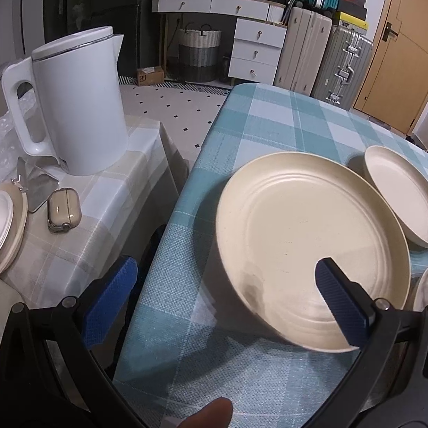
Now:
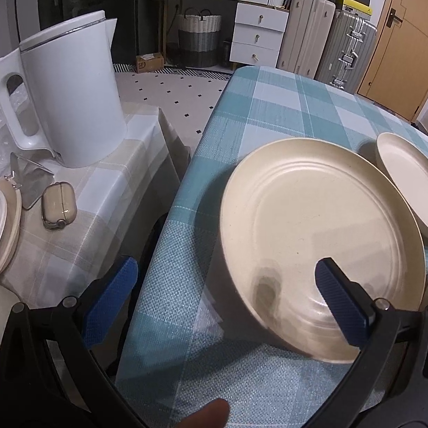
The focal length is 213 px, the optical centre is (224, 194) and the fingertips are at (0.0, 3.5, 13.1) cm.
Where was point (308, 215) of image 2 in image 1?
[297, 221]
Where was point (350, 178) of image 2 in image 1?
[337, 188]
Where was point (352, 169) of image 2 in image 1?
[339, 181]
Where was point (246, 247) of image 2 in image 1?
[239, 248]
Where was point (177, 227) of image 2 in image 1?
[178, 230]
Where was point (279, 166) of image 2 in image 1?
[271, 177]
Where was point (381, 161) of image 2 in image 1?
[368, 173]
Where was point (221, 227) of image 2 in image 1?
[217, 230]
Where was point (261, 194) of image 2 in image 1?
[254, 202]
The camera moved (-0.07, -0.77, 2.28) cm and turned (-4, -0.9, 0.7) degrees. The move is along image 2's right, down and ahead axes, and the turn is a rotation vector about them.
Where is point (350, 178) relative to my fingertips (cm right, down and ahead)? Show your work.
In image 1: (337, 188)
Lens distortion: too large to triangulate
Depth ≈ 23.1 cm
Right of the camera ≈ 15.7 cm
Down from the camera ≈ -2.0 cm
Offset = (right, down, depth) − fingertips = (15.7, -2.0, 23.1) − (0.0, 3.5, 13.1) = (15.7, -5.5, 10.0) cm
Would the fingertips close on that exact spot? no
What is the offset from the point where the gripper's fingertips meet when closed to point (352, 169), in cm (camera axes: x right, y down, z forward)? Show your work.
In image 1: (339, 181)
Lens distortion: too large to triangulate
Depth ≈ 23.1 cm
Right of the camera ≈ 16.1 cm
Down from the camera ≈ -3.1 cm
Offset = (right, down, depth) − fingertips = (16.1, -3.1, 23.1) − (0.0, 3.5, 13.1) = (16.1, -6.6, 10.0) cm
Would the fingertips close on that exact spot? no
